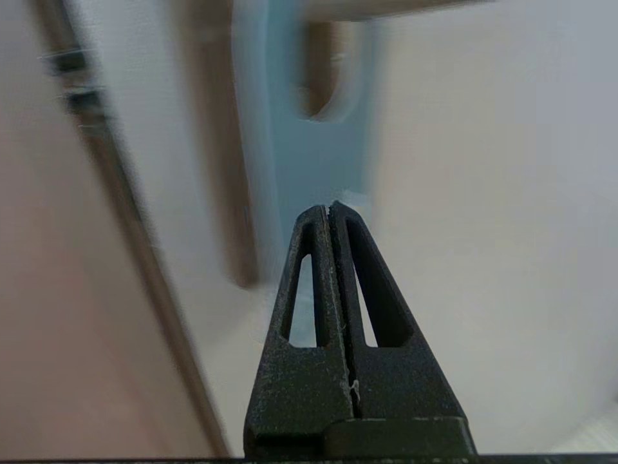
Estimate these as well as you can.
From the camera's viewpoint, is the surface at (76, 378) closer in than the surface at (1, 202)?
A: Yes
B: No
B
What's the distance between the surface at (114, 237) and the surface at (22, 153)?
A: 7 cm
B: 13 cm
A
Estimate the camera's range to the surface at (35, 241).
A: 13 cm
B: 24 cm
B
